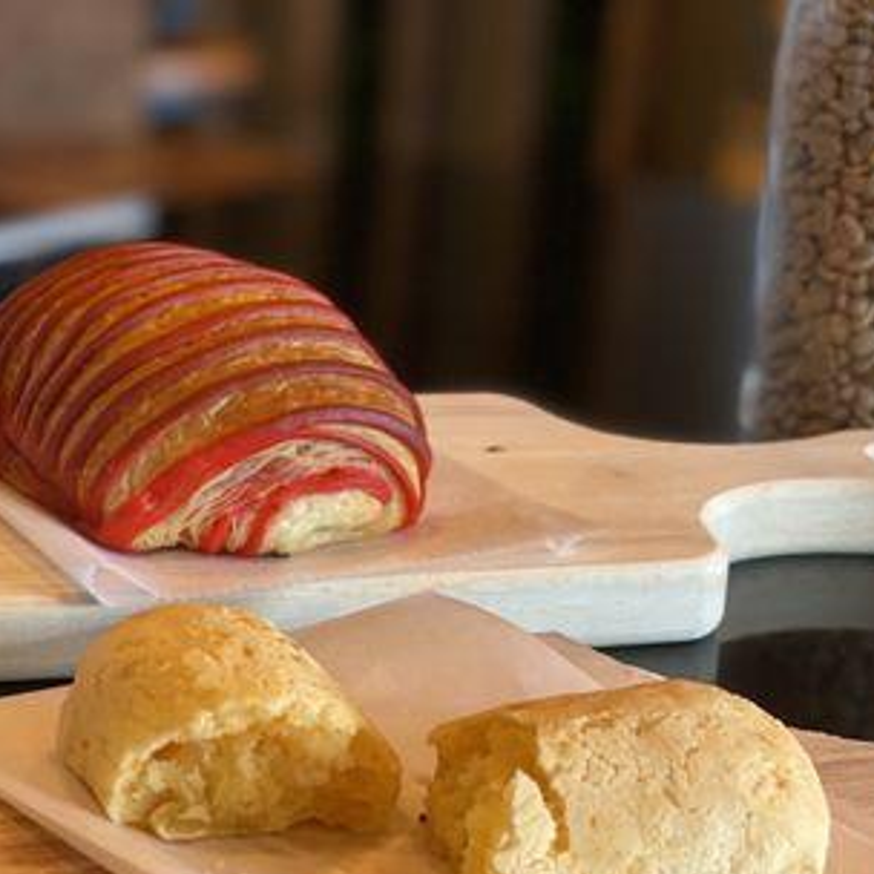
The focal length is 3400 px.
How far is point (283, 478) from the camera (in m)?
0.805
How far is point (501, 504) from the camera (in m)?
0.843
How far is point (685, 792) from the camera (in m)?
0.648
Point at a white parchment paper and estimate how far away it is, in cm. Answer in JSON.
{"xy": [194, 576], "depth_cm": 79.7}
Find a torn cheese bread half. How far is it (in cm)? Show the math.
Pixel: (622, 812)
Endpoints: (429, 820), (823, 800)
Span in the image = sqrt((823 - 429)^2 + (820 - 800)^2) = 395 px
Actual span ≈ 7.5 cm
Depth = focal length * actual span / span in the image = 3400 * 7.5 / 395 = 64.6 cm
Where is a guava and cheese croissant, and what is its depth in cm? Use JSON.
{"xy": [191, 409], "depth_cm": 80.3}
